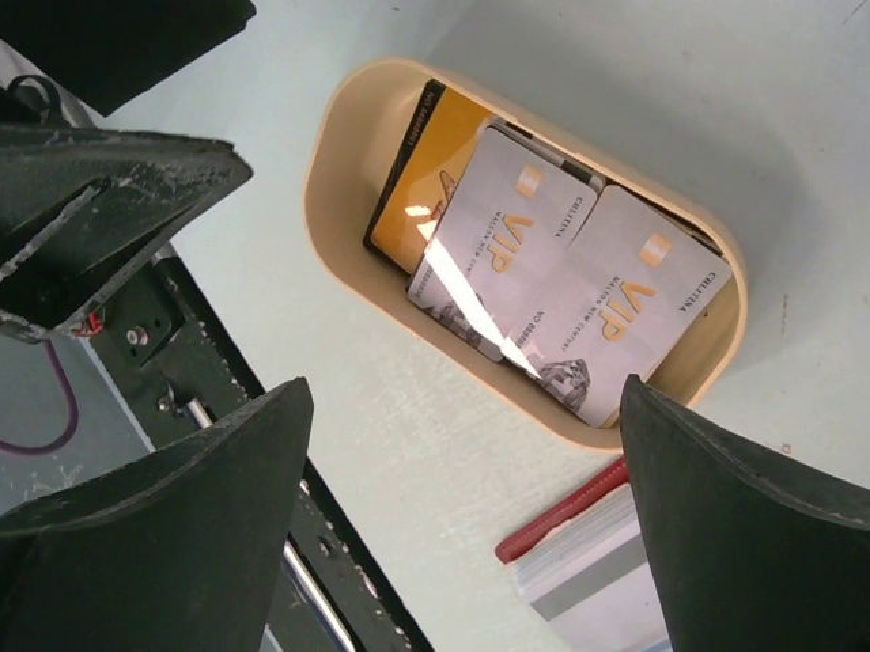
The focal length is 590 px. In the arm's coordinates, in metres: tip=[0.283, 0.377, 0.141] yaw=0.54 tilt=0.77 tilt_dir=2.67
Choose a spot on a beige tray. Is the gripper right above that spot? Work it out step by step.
Beige tray: at (374, 98)
Spot straight below the gripper: (579, 311)
Offset right in the image ≈ -0.093 m
Offset up in the image ≈ 0.085 m
Image right, in the arm's axes = (cos(yaw), sin(yaw)) = (cos(0.54), sin(0.54)) = (0.858, 0.514)
Image up, in the arm's axes = (-sin(yaw), cos(yaw)) = (-0.514, 0.858)
Move = offset right × image right + offset up × image up = -0.093 × (0.858, 0.514) + 0.085 × (-0.514, 0.858) = (-0.123, 0.025) m
New position = tip + move = (0.283, 0.377) + (-0.123, 0.025) = (0.160, 0.402) m
Length of the move = √((-0.123)² + 0.025²) = 0.126 m
Lined up (within 0.02 m)? 0.126 ≥ 0.02, so no
